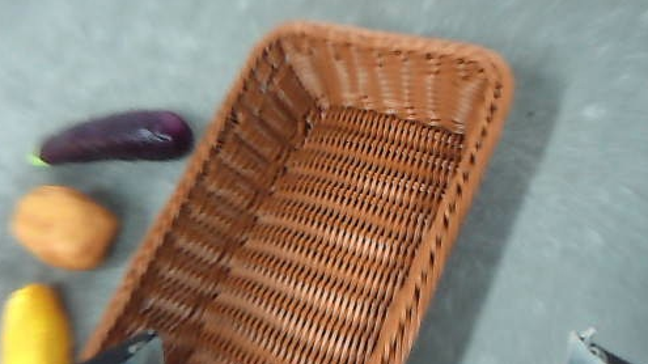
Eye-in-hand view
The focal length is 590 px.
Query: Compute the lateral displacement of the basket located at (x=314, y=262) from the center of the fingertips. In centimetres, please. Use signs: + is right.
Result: -4.2
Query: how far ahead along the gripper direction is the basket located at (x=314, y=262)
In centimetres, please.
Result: 24.8
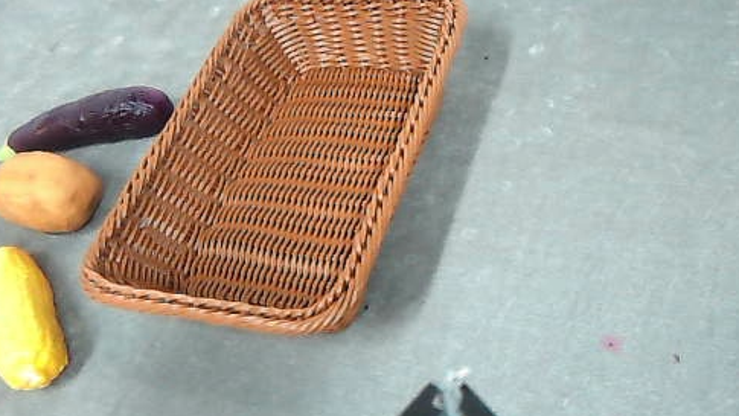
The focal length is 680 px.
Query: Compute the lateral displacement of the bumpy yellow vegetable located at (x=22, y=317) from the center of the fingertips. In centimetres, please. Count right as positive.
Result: -28.6
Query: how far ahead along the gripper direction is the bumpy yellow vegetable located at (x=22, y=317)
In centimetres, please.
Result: 29.9
